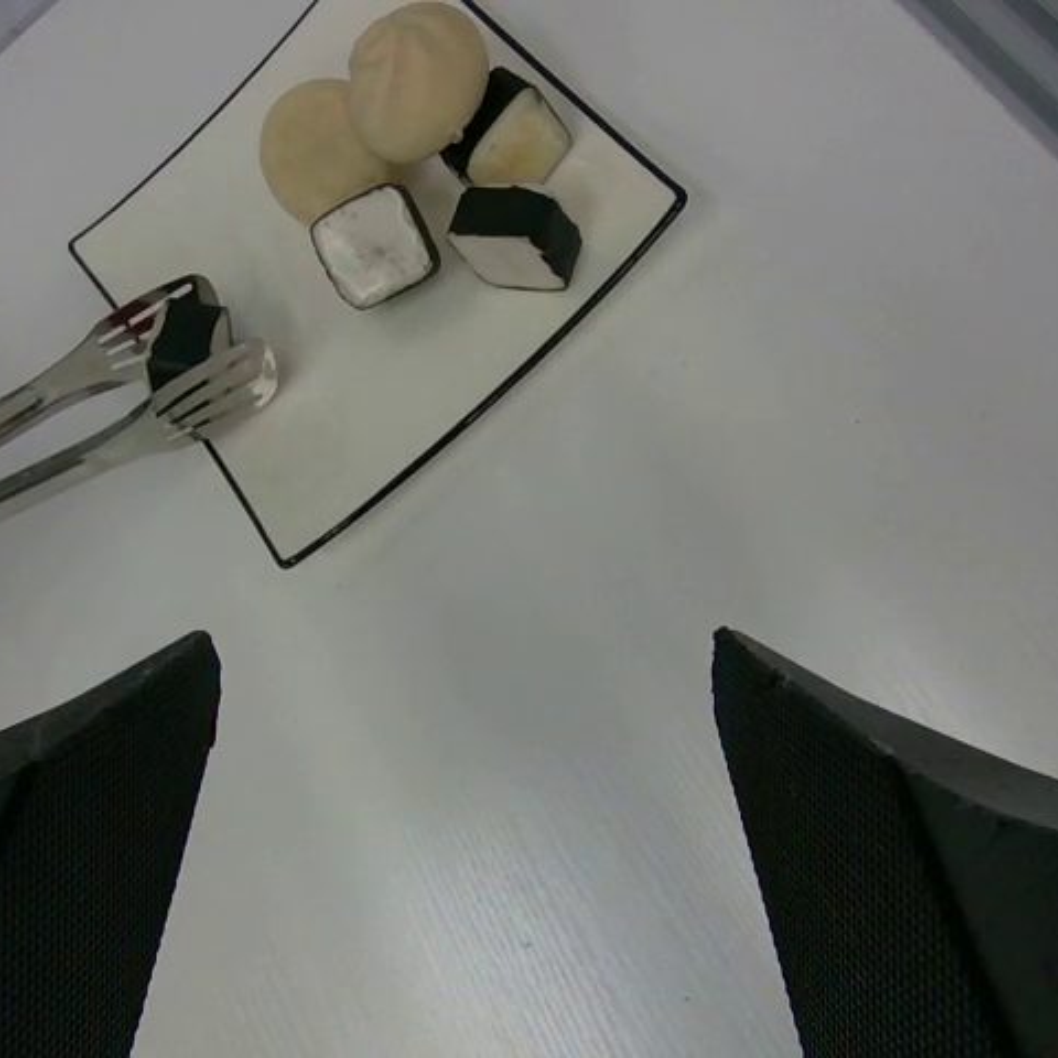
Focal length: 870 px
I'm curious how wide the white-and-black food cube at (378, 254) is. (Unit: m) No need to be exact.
0.04
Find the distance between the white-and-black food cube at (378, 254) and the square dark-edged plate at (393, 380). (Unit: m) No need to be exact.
0.05
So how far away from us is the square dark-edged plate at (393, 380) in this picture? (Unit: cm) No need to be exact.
37
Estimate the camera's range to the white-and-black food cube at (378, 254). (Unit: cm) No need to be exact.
35
